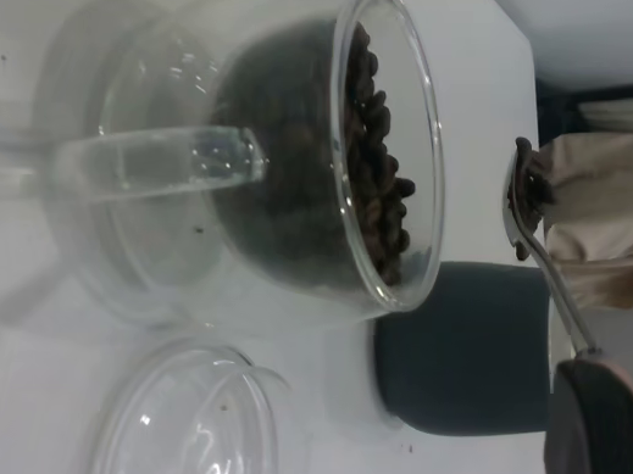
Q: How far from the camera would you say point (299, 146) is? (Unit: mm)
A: 168 millimeters
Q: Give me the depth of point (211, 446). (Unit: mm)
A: 252 millimeters
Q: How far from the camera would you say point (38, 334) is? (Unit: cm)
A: 18.9 centimeters
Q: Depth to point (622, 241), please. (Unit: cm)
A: 112.1 centimeters
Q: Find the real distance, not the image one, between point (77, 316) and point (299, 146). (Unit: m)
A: 0.079 meters
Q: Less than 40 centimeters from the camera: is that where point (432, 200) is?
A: Yes
